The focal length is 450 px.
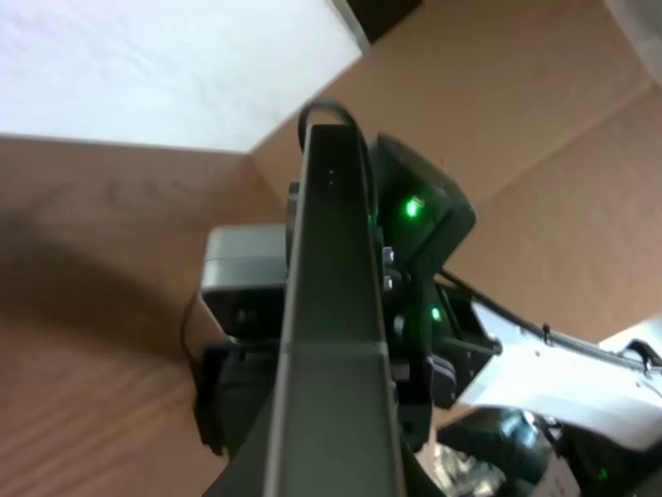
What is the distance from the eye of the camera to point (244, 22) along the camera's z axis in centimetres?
59.6

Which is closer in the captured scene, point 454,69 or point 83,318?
point 83,318

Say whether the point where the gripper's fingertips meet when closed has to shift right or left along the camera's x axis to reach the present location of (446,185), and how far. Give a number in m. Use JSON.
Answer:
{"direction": "right", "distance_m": 0.060}

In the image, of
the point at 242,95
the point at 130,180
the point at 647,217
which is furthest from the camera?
the point at 647,217

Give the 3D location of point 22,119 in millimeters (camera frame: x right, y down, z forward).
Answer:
(-335, -140, 487)

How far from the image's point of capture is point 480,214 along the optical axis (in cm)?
96.8

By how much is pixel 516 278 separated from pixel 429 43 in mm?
534

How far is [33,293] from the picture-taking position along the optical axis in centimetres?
40.7

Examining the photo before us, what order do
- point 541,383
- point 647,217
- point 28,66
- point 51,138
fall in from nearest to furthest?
point 541,383 < point 28,66 < point 51,138 < point 647,217

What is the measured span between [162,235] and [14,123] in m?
0.211

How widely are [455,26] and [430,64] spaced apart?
85 mm

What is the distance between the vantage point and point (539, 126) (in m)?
0.901

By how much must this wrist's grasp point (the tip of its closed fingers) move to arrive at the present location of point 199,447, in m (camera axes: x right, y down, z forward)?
(-0.135, 0.170, 0.362)

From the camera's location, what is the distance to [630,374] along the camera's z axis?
320 millimetres

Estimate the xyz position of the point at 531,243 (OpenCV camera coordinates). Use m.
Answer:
(0.428, -0.010, 0.948)

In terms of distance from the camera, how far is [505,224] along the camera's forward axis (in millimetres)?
957

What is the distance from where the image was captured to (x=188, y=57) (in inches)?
22.96

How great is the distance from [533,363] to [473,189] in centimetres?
72.9

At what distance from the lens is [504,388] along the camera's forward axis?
11.28 inches

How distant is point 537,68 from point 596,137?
0.591ft

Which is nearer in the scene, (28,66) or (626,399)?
(626,399)

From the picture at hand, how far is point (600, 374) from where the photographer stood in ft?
1.005

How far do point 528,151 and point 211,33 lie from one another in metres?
0.663

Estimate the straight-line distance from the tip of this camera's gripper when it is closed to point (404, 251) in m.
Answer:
0.148

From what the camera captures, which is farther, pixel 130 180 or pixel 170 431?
pixel 130 180

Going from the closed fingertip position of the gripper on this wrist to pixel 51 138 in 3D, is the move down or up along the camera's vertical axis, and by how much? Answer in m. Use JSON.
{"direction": "up", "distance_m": 0.168}

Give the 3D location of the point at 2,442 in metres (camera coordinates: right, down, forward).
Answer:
(-0.233, 0.137, 0.317)
